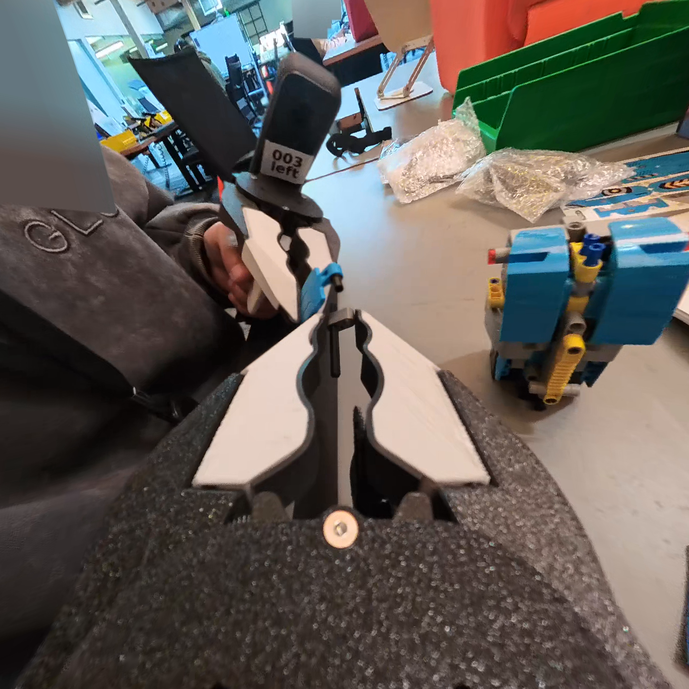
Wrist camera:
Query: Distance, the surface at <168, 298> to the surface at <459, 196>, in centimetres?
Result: Roughly 40.4 cm
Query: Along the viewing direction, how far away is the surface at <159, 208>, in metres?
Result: Roughly 0.333 m
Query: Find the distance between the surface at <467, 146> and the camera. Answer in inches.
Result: Roughly 16.9 in
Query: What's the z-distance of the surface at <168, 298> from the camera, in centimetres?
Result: Roughly 25.6 cm
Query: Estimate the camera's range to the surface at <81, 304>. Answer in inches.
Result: Roughly 7.8 in
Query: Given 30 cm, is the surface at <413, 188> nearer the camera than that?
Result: No
